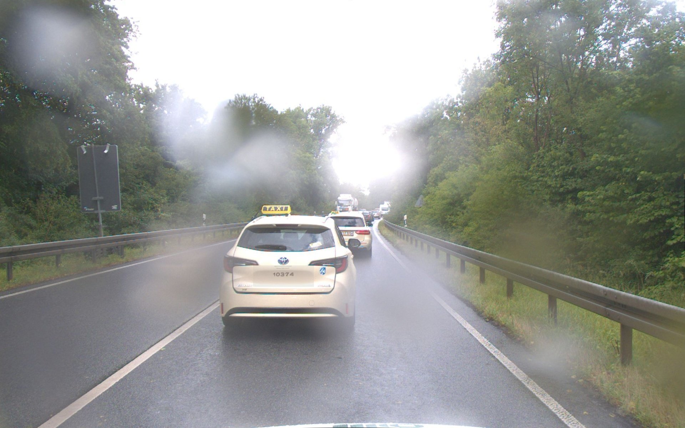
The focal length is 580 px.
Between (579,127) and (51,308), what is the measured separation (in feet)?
48.3

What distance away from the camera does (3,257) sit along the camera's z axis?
37.9 ft

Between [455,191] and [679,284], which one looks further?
[455,191]

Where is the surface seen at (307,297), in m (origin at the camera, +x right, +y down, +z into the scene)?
(-0.47, 0.95, 6.64)

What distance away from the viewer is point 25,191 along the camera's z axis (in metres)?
19.4

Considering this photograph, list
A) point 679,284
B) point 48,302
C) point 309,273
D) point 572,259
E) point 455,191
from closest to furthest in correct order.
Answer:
point 309,273 < point 48,302 < point 679,284 < point 572,259 < point 455,191

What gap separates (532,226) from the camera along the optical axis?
17809 millimetres

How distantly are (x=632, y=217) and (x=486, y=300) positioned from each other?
4198 mm

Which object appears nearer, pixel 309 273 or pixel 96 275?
pixel 309 273

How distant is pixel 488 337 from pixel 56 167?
49.6ft

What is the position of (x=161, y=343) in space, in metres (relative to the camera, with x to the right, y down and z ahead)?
(-2.16, 1.47, 6.67)

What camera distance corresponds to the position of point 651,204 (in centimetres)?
1115

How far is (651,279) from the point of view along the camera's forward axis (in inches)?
438

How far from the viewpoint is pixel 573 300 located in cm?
680

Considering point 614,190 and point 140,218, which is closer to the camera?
point 614,190

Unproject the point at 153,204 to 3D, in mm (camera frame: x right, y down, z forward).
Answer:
(-9904, -305, 29266)

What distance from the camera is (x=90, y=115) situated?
19.1m

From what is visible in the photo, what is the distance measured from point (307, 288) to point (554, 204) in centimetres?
1382

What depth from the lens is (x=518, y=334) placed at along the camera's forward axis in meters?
7.11

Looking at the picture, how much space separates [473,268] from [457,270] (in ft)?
1.45

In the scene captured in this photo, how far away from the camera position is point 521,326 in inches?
284

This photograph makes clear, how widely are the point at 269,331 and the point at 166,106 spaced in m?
36.6

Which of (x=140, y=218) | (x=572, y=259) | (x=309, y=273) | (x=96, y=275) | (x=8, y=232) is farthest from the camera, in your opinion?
(x=140, y=218)
